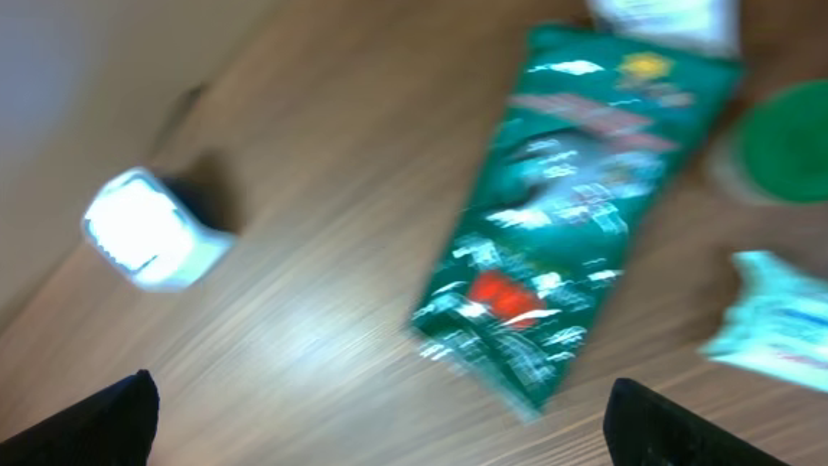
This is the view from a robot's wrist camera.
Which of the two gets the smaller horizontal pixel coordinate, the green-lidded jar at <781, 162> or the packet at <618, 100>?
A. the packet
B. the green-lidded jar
A
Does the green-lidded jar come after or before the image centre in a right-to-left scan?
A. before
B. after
A
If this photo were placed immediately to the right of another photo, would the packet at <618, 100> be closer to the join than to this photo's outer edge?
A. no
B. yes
A
